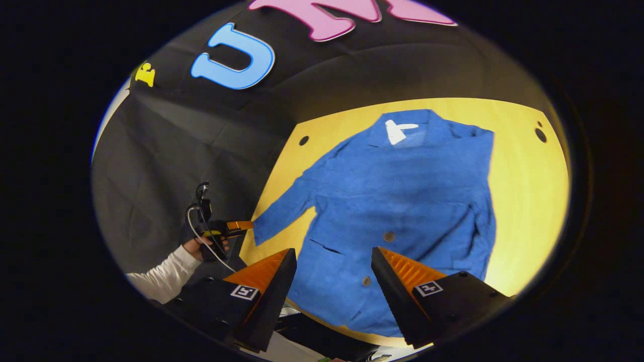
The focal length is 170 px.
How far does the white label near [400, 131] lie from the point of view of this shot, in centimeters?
It's roughly 36.5 cm from the lens.

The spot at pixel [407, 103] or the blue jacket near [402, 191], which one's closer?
The blue jacket near [402, 191], it seems.

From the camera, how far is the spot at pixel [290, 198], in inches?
Somewhere near 20.4 in.

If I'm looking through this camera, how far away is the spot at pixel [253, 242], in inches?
Somewhere near 21.8 in.

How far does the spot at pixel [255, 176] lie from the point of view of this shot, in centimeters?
About 92.7 cm from the camera.

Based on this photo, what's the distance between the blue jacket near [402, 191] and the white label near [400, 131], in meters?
Approximately 0.191 m.

